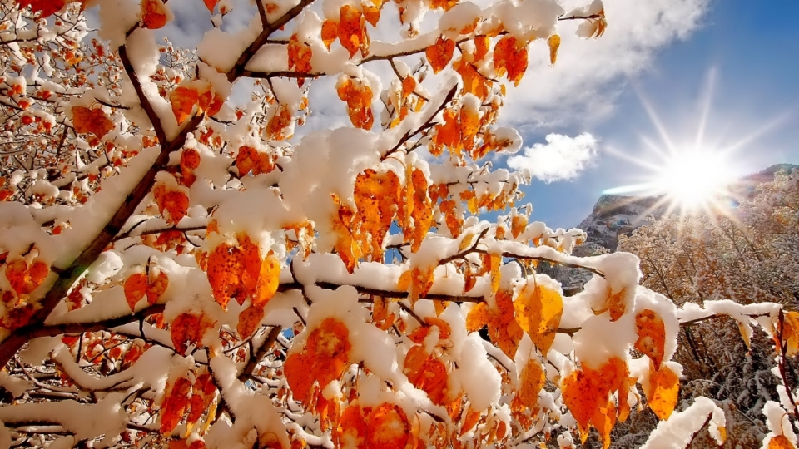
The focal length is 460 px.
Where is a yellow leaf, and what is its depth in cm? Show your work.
Position in the image: (539, 314)
Endpoints: (531, 283), (546, 354)
Span in the image = sqrt((546 - 531)^2 + (354 - 283)^2) = 73 px
True span: about 6.0 cm
Distance from the camera = focal length * true span / span in the image = 460 * 6.0 / 73 = 37.8 cm
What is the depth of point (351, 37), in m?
0.468
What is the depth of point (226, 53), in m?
0.487
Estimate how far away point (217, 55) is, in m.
0.483
